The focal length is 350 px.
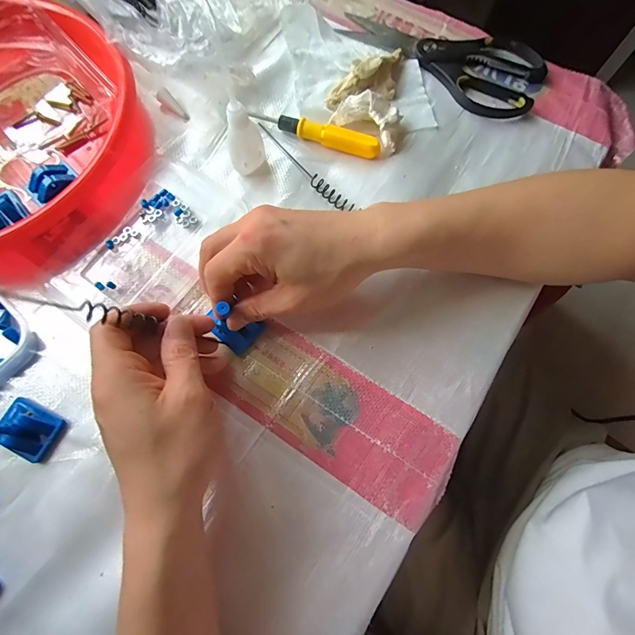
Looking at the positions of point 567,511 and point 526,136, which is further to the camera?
point 526,136

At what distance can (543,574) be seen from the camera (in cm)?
26.6

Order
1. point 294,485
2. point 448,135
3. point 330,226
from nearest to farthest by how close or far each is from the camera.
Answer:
1. point 330,226
2. point 294,485
3. point 448,135

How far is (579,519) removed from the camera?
273 mm

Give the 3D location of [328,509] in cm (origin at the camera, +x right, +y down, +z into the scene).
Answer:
(0.8, 13.7, 24.7)

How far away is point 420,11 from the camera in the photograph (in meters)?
0.40

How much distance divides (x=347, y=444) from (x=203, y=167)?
288 millimetres

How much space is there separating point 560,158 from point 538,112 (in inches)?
2.50

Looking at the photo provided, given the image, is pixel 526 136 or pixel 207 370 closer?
pixel 207 370

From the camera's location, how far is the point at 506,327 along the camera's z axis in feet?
0.94

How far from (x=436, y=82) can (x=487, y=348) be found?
11.23 inches

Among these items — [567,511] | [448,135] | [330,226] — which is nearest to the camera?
[330,226]

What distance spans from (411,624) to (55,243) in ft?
1.69

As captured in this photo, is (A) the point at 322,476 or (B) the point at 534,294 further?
(B) the point at 534,294

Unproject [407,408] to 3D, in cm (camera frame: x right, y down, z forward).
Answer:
(6.9, 7.0, 26.4)

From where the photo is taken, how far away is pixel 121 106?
0.33 m

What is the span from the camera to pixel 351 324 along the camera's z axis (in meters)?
0.29

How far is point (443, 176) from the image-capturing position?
0.33 m

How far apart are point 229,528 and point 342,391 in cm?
12.1

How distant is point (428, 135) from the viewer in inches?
13.49

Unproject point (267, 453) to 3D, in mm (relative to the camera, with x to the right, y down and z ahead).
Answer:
(-37, 101, 258)

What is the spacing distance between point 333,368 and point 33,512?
0.24 m

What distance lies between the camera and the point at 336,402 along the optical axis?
0.878ft
